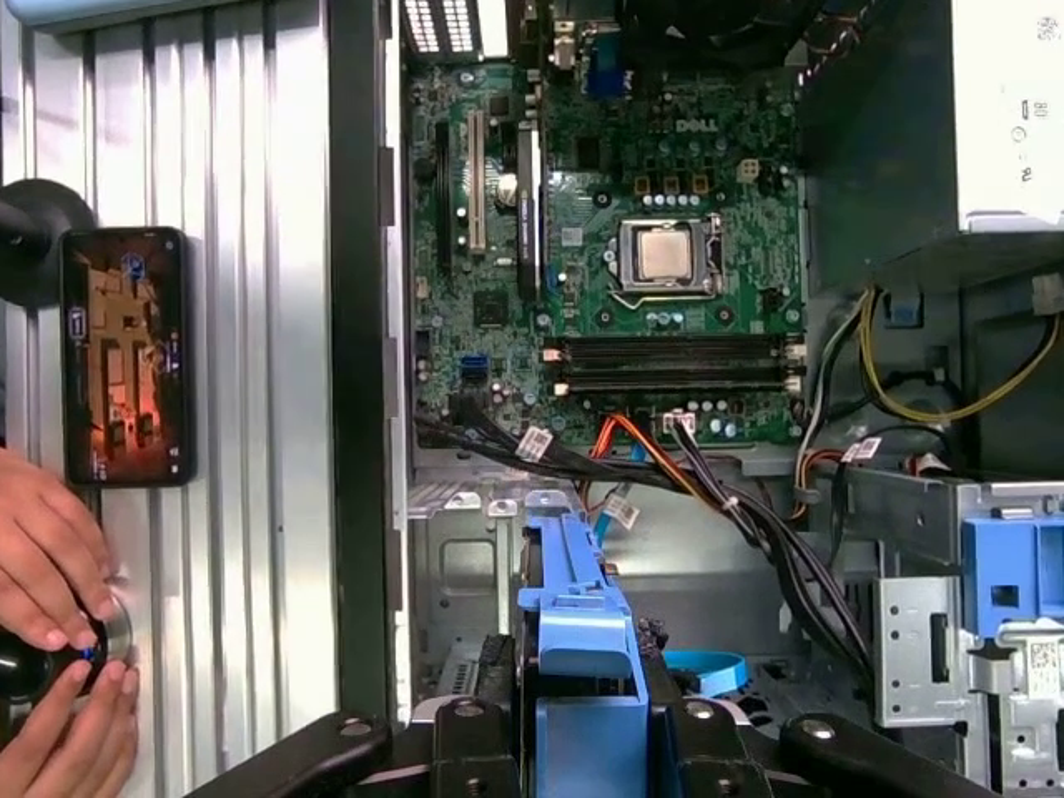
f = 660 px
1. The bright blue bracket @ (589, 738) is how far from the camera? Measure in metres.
approx. 0.117 metres
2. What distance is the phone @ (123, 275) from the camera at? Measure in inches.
approx. 16.3 inches
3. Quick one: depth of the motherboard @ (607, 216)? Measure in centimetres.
approx. 41.3 centimetres
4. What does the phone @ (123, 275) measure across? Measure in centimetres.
approx. 8.1 centimetres
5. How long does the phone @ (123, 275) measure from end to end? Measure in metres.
approx. 0.164 metres
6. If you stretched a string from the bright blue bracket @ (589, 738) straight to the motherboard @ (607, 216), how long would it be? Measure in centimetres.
approx. 34.7 centimetres
